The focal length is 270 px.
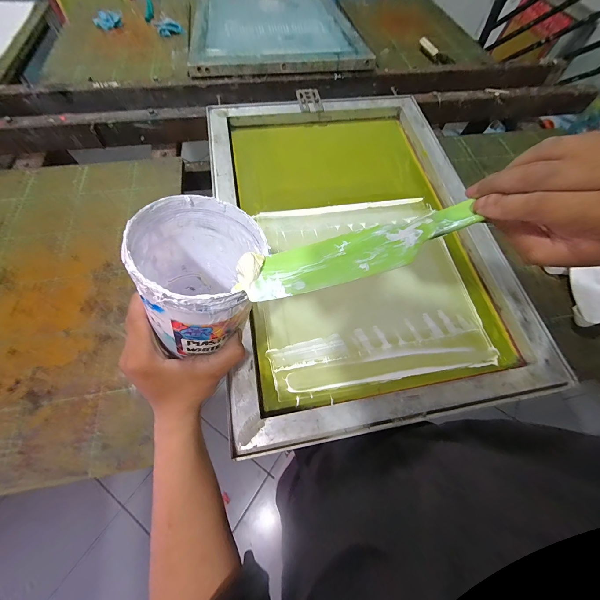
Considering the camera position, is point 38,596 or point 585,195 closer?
point 585,195

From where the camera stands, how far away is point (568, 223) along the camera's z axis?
15.2cm

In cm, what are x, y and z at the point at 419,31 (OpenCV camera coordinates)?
(39.3, -88.6, 88.5)

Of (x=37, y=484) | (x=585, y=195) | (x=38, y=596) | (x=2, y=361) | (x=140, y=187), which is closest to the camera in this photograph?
(x=585, y=195)

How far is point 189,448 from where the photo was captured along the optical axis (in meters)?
0.24

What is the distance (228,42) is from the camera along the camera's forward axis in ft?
2.32

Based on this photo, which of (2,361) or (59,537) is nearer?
(2,361)

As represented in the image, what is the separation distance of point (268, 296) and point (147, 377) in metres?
0.13

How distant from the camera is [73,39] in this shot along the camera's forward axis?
82.3 cm

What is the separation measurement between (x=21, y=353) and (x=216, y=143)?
0.47m

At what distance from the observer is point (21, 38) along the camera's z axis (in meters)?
0.79

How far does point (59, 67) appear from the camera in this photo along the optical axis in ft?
2.41

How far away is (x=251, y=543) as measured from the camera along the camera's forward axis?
3.275 feet

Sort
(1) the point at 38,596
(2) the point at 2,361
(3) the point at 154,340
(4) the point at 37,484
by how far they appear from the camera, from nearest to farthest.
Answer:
1. (3) the point at 154,340
2. (4) the point at 37,484
3. (2) the point at 2,361
4. (1) the point at 38,596

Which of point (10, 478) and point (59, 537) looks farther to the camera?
point (59, 537)

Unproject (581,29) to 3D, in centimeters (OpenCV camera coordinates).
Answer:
(164.9, -158.5, 157.7)

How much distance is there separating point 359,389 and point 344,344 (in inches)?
2.61

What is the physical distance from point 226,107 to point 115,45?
615 mm

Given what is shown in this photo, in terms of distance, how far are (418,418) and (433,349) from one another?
10.9 cm

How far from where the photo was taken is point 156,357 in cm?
22.2

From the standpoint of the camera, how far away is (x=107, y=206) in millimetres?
518

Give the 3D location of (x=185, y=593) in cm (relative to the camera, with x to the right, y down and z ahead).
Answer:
(-8.9, 22.7, 20.8)

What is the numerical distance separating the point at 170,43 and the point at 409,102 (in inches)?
30.10
